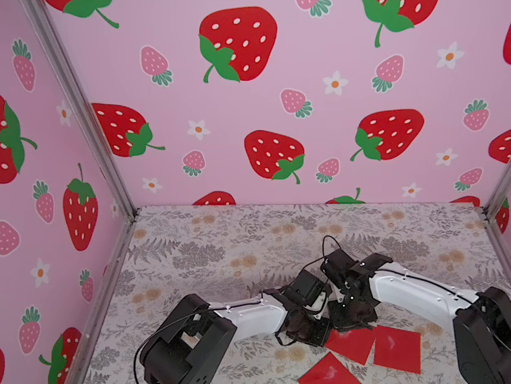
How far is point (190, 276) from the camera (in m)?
1.08
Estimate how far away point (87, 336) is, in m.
1.01
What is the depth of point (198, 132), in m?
1.06
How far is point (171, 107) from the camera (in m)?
1.00
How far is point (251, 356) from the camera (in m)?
0.93
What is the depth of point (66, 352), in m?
0.93
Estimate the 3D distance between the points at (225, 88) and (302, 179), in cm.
36.1
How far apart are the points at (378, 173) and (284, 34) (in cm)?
48.4
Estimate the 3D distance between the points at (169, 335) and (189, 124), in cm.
69.4
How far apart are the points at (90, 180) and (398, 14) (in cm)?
87.2
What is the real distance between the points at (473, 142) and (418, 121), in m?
0.19
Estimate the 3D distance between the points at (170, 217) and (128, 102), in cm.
36.1
